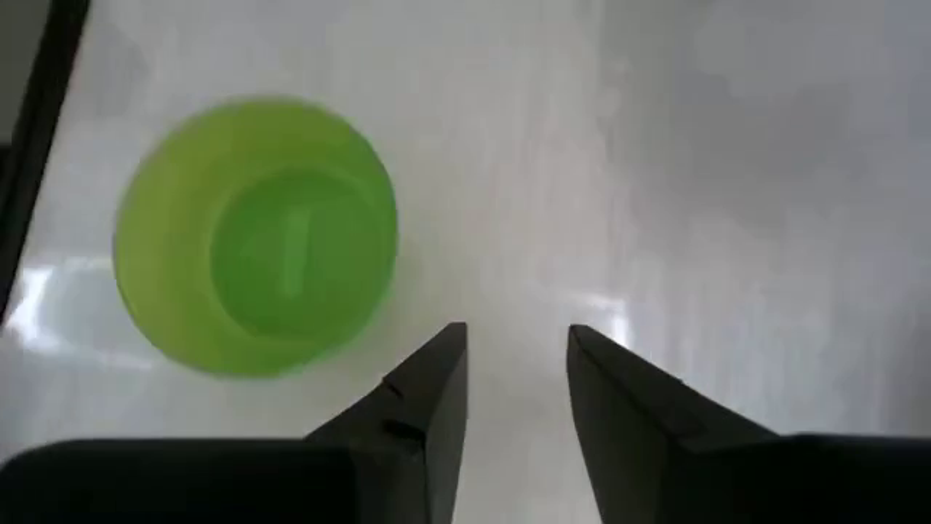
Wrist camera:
To center on the green bowl at (259, 255), the arm must translate left.
The approach-axis offset between the TCP and the green bowl at (259, 255) is 0.14 m.
